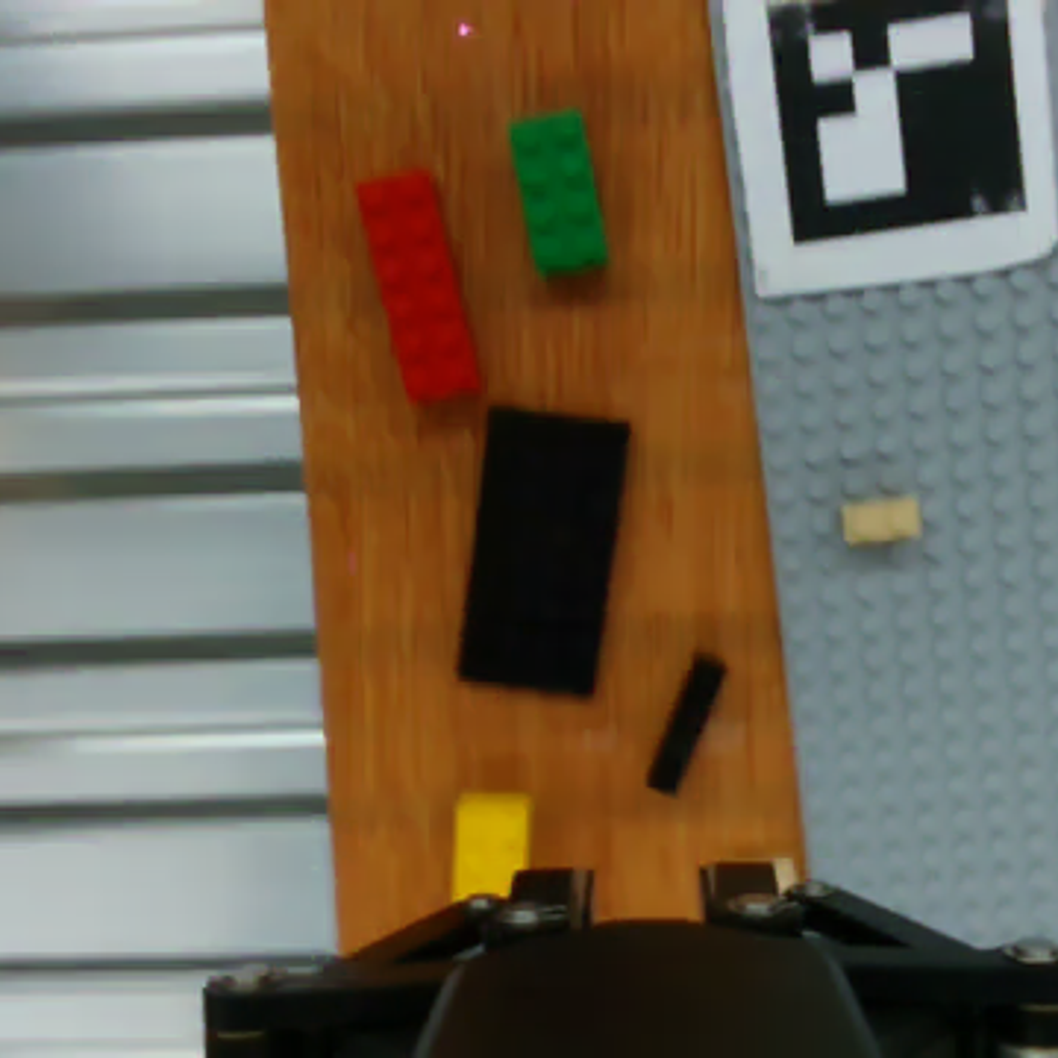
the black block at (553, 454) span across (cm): 3.2
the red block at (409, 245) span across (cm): 1.6
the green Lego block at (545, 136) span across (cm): 1.5
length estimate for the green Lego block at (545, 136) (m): 0.033
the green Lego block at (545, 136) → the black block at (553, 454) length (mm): 68
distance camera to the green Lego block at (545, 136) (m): 0.282
